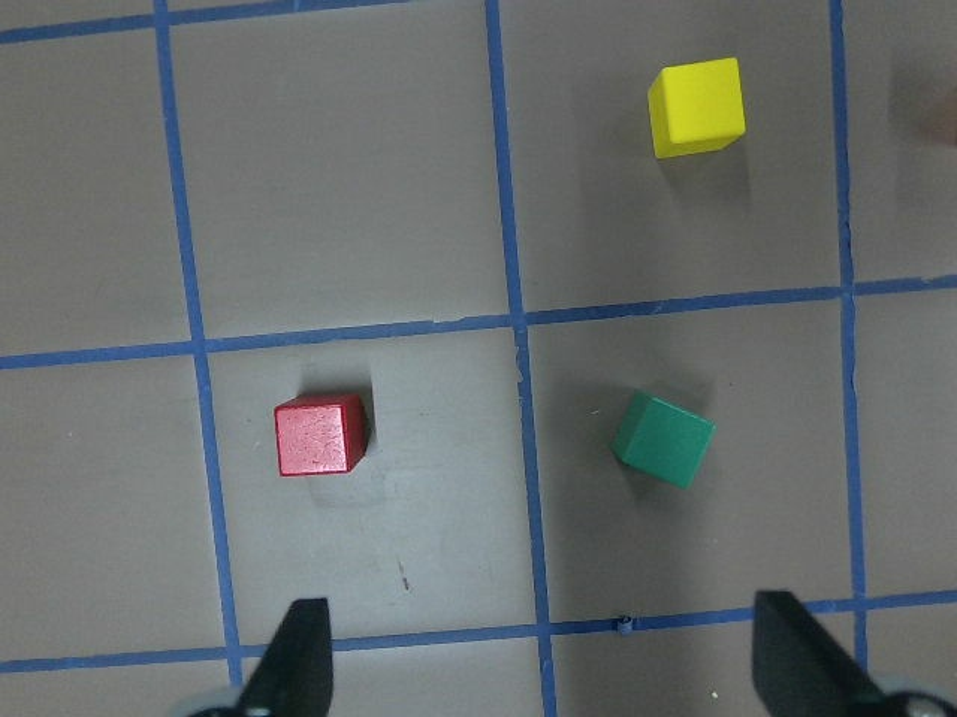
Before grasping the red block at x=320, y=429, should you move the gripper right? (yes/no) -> No.
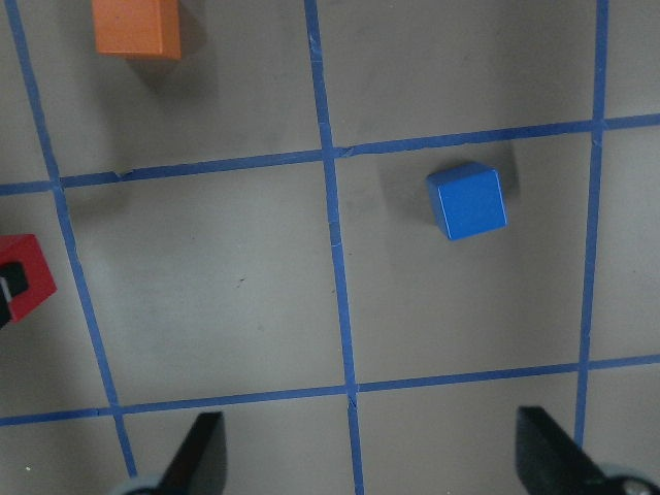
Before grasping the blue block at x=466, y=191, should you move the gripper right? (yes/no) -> Yes.
